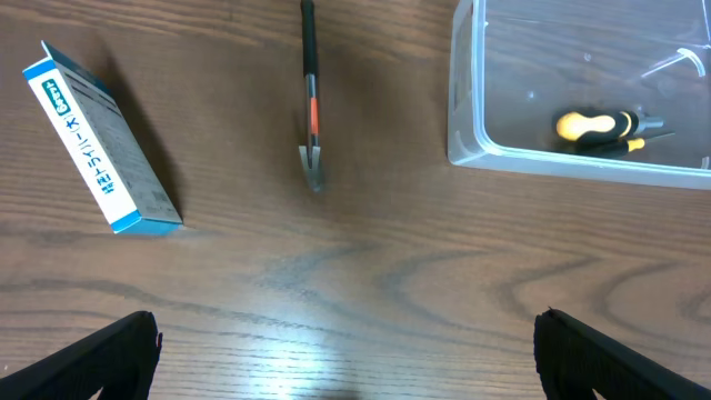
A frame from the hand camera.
Is the blue-and-white box @ [72, 95]'s pixel x-coordinate greater than half the image width?
no
If the image were cropped to keep only x >= width / 2, would the part of the blue-and-white box @ [72, 95] be cut out?
yes
